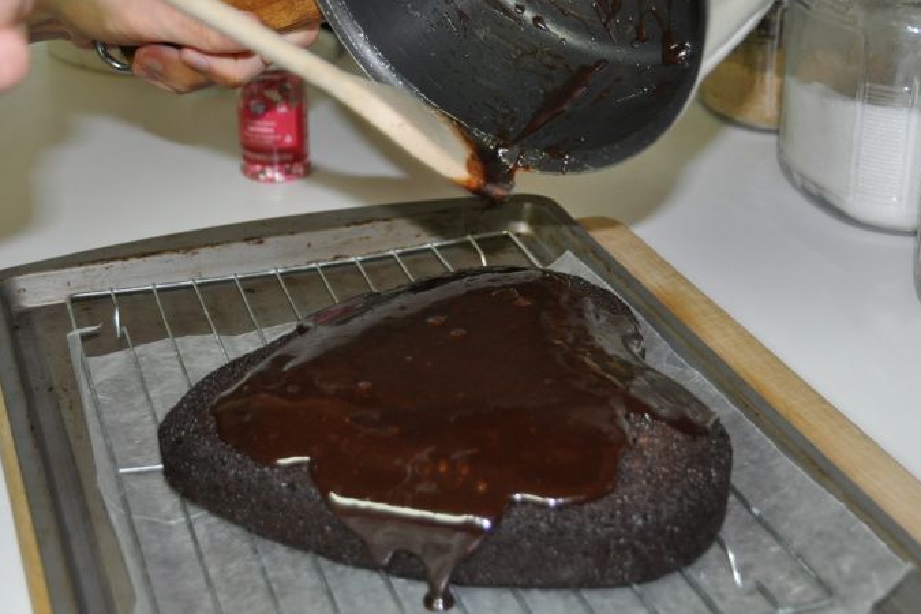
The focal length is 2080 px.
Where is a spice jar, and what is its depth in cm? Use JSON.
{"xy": [764, 47], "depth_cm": 118.4}
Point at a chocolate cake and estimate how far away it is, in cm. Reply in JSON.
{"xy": [459, 440], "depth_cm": 85.2}
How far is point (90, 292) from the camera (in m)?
1.027
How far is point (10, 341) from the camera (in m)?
0.970
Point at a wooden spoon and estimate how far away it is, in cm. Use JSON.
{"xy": [311, 68], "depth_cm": 82.3}
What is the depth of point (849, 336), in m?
1.005
